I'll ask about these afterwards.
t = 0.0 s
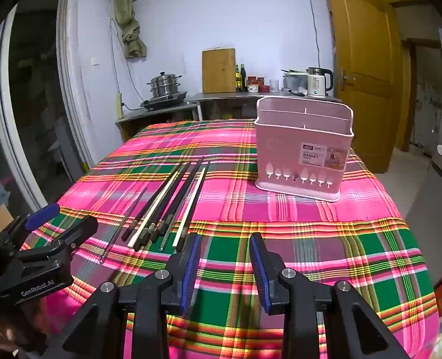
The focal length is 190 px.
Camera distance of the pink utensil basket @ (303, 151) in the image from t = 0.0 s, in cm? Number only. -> 24.3
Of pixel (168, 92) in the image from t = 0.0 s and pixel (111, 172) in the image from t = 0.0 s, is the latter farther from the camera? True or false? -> False
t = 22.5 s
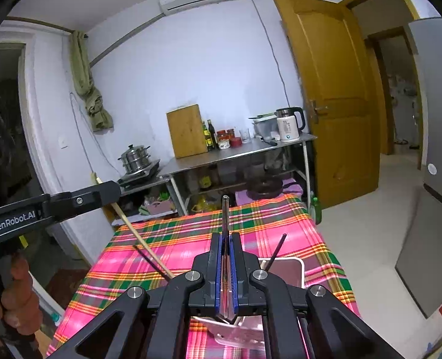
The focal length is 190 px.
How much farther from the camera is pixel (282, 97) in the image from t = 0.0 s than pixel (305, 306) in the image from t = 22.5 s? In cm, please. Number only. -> 24.0
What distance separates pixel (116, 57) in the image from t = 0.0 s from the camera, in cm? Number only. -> 121.1
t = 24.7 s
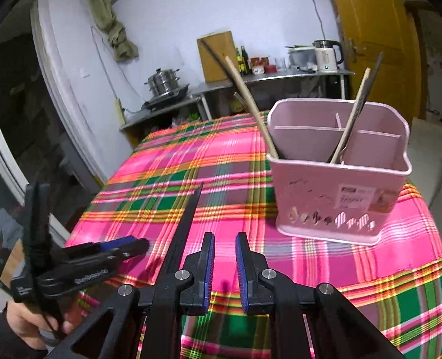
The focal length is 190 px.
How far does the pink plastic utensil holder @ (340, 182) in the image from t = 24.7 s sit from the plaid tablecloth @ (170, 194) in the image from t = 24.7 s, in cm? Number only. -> 29.8
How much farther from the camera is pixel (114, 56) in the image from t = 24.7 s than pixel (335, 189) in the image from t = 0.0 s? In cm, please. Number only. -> 98.9
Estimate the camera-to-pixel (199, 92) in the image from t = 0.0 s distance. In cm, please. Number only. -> 166.7
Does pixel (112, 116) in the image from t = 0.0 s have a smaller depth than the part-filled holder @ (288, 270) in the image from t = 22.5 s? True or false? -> False
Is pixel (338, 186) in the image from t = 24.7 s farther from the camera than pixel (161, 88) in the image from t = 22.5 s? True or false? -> False
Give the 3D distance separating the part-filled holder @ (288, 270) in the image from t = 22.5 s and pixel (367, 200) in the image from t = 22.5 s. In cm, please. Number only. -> 181.4
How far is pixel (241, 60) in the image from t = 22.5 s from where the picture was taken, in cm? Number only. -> 142.1
